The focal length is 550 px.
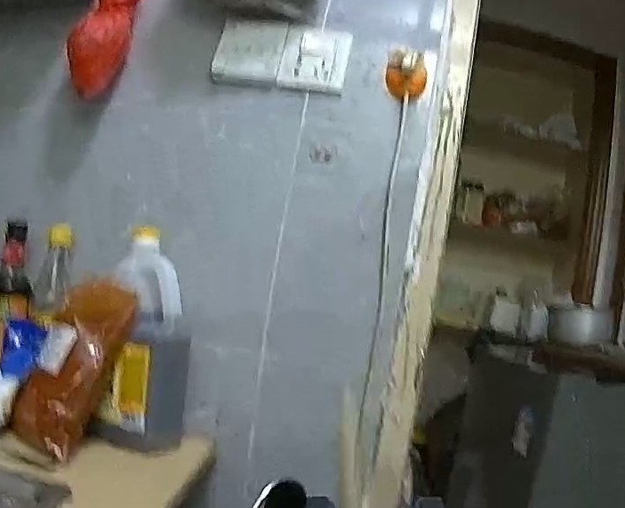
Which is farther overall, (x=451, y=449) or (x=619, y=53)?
(x=619, y=53)

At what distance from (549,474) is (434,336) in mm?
984

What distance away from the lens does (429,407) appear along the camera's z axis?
1874mm

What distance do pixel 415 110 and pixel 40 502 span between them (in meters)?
0.612

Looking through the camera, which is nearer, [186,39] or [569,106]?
[186,39]

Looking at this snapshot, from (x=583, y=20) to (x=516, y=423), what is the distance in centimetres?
164.9

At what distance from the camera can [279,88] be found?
27.25 inches

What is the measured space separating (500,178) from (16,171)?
176.9 centimetres

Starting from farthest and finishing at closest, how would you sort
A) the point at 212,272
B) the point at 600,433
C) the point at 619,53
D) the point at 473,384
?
the point at 619,53
the point at 473,384
the point at 600,433
the point at 212,272

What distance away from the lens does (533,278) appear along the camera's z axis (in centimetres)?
201.2

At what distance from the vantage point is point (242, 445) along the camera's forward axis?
66.4 cm

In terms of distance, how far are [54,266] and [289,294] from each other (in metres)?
0.311

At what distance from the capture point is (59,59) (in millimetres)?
712

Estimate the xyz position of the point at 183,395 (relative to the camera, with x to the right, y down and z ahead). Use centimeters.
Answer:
(-15.6, 16.3, 62.4)

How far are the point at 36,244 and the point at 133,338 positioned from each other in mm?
245

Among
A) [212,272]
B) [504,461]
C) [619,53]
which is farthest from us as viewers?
[619,53]

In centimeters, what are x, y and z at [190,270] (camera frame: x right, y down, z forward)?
(-15.4, 1.8, 68.2)

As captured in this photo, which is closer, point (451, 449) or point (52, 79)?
point (52, 79)

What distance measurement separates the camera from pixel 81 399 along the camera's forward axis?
530 mm

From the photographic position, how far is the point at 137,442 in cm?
56.9

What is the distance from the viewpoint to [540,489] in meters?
0.984

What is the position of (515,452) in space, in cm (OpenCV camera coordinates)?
(45.4, 43.5, 110.7)

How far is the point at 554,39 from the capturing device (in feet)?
6.323
